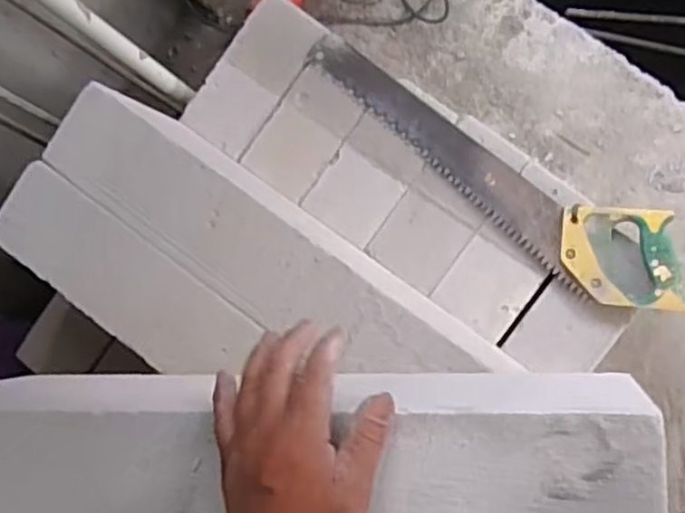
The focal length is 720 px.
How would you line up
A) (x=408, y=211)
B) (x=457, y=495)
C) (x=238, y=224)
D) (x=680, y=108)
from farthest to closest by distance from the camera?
(x=680, y=108)
(x=408, y=211)
(x=238, y=224)
(x=457, y=495)

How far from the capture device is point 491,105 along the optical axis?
41.19 inches

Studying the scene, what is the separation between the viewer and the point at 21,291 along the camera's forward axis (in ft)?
3.938

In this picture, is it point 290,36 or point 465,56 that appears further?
point 465,56

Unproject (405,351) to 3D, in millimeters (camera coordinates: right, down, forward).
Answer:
(59, 87, 653)

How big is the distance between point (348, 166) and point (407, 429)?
49.4cm

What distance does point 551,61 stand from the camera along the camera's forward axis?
102.7 cm

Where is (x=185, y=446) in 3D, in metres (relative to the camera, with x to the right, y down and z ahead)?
(-0.105, 0.129, 0.497)

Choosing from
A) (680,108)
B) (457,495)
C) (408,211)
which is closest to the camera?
(457,495)

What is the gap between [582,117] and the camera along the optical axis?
3.306ft

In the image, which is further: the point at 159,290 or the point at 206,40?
the point at 206,40

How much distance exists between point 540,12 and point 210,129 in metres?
0.507

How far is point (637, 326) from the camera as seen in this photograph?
995 millimetres

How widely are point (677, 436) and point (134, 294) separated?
0.752 meters

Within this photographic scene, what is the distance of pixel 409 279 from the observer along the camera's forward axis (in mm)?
874

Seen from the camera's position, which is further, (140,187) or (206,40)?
(206,40)

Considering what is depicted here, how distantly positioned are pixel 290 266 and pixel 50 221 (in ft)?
0.831

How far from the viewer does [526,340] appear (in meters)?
0.836

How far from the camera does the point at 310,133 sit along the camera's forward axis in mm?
907

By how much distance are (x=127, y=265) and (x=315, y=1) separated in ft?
1.847

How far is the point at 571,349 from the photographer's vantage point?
82.1 cm

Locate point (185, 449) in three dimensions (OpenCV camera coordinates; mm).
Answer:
(-105, 131, 497)

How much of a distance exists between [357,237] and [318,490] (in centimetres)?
50.5
